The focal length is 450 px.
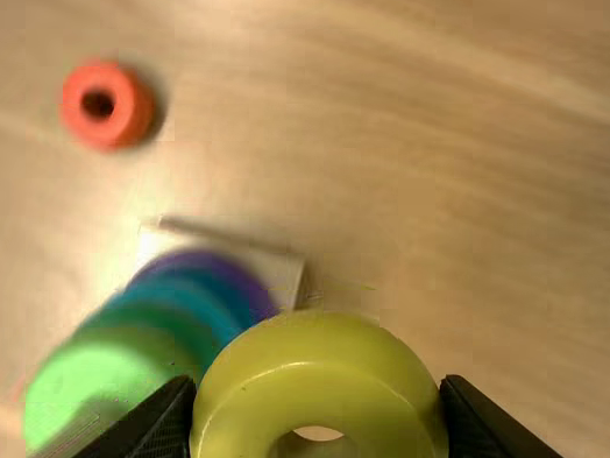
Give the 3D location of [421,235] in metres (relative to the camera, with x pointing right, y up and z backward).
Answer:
(0.061, -0.004, -0.234)

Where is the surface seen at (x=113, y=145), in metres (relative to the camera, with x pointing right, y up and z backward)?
(-0.096, 0.042, -0.229)

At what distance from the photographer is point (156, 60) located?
9.34 inches

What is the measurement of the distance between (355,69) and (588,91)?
0.116 m

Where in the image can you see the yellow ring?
(320,374)

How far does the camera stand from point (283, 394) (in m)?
0.074

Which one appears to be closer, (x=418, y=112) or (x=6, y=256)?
(x=418, y=112)

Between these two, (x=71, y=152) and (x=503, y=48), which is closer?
(x=503, y=48)

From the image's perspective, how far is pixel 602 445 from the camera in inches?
9.28

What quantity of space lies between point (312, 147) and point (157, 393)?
0.561 ft

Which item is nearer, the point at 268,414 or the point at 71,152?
the point at 268,414

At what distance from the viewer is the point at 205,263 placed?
0.201 m

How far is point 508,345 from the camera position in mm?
235

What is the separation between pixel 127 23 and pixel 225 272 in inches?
5.63

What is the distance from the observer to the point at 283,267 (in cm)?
22.1

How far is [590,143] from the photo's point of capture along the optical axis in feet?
0.730

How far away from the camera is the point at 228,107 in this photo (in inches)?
9.30

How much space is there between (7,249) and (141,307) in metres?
0.151
